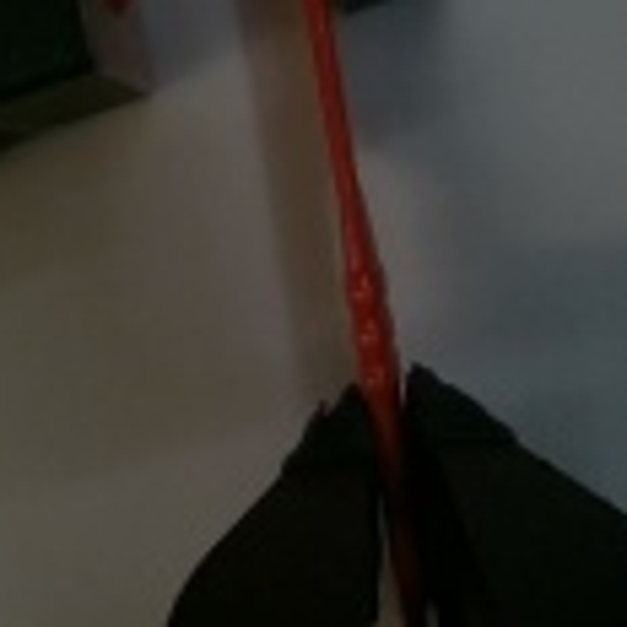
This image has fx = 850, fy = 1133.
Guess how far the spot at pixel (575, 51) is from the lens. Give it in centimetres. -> roughly 16.7cm
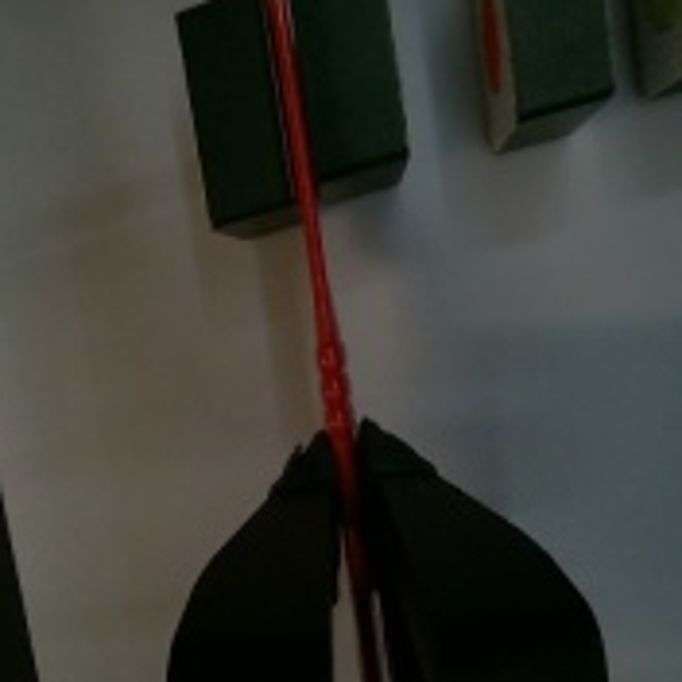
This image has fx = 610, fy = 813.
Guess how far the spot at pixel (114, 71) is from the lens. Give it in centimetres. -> roughly 17.6cm
